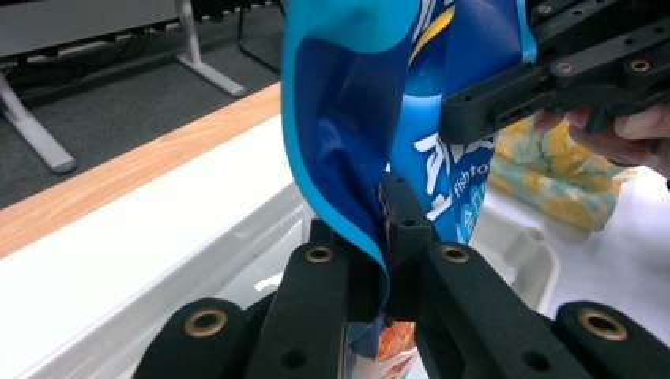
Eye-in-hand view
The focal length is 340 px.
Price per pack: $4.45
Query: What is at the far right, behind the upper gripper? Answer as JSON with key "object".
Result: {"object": "human hand"}
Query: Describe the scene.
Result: Black gripper jaws hold a blue packet with white lettering above a white plastic tray on a white table. A second black gripper reaches in from the right near a person's hand, with a crumpled yellow and green patterned item behind it. Metal furniture legs stand on a dark floor in the background.
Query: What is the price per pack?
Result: The price per pack is $4.45.
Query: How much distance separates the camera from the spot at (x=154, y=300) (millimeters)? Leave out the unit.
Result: 216
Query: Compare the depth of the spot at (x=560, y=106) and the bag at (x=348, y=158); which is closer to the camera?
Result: bag at (x=348, y=158)
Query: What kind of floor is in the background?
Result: The floor looks like dark grey carpet.
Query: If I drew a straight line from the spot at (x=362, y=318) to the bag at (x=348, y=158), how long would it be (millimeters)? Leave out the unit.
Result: 39
